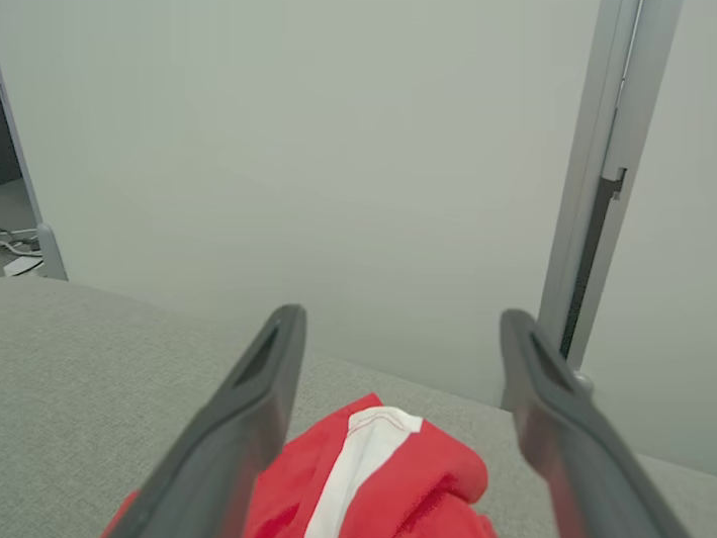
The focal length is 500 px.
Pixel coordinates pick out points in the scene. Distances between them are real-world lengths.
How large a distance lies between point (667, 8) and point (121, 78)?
2.376ft

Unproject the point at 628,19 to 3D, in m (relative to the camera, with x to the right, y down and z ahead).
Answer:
(0.250, -0.232, 0.441)

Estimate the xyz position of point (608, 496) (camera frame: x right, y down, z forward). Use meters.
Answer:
(0.035, 0.032, 0.064)

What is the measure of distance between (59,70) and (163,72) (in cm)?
23.4

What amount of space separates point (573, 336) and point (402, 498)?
483mm

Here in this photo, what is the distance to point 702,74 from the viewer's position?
0.421 meters

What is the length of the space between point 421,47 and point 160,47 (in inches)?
15.36

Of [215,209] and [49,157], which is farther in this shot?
[49,157]

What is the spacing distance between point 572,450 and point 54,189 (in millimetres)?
1108

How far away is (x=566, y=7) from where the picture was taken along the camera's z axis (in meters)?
0.458

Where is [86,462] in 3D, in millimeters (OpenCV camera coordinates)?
(-168, 120, 313)

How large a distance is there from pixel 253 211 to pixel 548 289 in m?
0.437

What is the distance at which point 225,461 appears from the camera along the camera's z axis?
0.233 ft

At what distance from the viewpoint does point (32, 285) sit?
1.922 feet

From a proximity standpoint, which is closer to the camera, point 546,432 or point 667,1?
point 546,432

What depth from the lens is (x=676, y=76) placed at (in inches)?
17.02

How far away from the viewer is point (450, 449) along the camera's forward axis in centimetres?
20.9

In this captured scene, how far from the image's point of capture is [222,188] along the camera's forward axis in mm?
766

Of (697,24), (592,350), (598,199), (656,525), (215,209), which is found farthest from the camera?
(215,209)

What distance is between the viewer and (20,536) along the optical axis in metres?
0.265

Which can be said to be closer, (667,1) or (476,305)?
(667,1)

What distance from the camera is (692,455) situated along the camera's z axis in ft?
1.815

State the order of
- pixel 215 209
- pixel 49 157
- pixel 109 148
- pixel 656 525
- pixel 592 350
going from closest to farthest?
pixel 656 525 → pixel 592 350 → pixel 215 209 → pixel 109 148 → pixel 49 157
